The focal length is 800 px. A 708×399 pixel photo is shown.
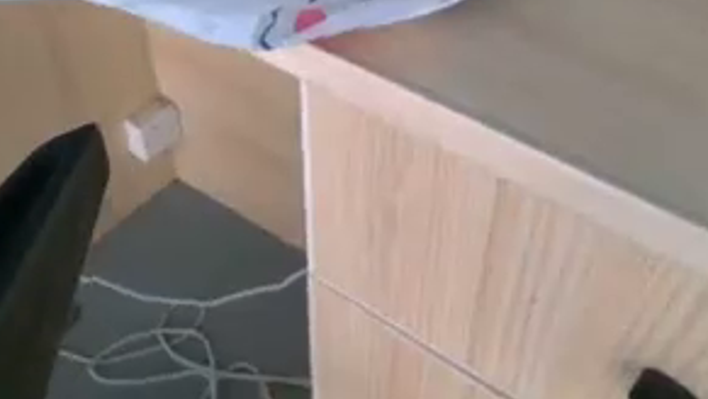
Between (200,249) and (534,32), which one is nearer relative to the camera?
(534,32)

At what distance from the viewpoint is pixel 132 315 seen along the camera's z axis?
1189 mm

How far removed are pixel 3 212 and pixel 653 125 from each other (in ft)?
0.506

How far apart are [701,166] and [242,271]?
1040 mm

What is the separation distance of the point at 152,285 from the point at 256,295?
164 millimetres

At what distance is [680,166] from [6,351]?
15.6 cm

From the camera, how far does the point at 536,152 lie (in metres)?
0.190

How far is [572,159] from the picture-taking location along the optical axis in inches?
7.43

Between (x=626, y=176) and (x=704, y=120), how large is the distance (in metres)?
0.030

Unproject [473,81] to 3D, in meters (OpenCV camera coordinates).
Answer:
(0.031, -0.030, 0.205)

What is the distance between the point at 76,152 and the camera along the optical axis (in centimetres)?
11.3

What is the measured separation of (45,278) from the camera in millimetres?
97

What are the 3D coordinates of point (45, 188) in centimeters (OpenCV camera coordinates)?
(-4.0, -0.1, 10.4)

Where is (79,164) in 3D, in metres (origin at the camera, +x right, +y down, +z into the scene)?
(-0.038, -0.005, 0.111)

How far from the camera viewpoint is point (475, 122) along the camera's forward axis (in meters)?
0.196

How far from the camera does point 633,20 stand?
0.723 ft

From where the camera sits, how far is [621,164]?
188 mm

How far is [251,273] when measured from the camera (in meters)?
1.186

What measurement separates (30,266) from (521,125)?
13.2 cm
